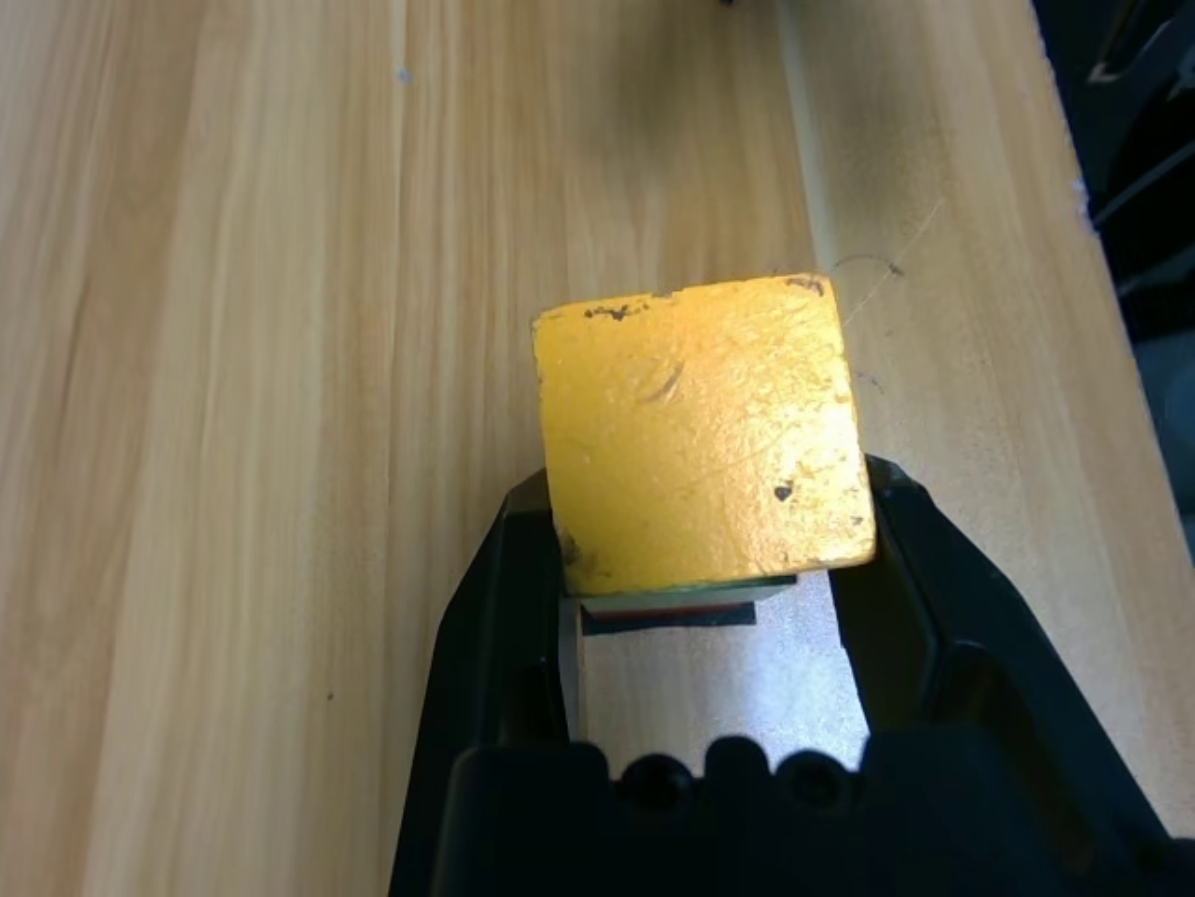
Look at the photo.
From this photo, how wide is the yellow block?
Looks like 0.044 meters.
